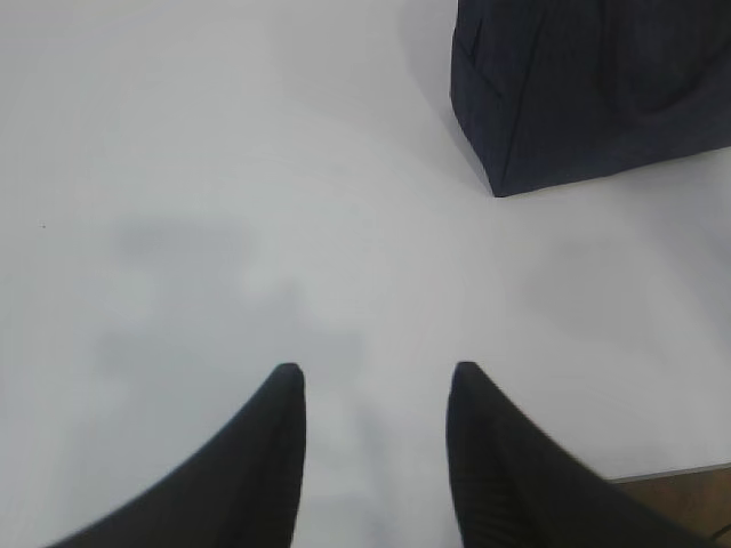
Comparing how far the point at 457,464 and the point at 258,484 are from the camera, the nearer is the point at 258,484.
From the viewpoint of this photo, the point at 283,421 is 0.09 meters away.
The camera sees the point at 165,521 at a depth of 0.07 meters.
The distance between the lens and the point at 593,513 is 0.07 meters.
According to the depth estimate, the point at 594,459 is 0.31 meters from the camera.
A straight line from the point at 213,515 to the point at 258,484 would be 0.01 meters long.
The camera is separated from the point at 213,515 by 0.07 meters.
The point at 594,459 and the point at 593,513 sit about 0.28 meters from each other.
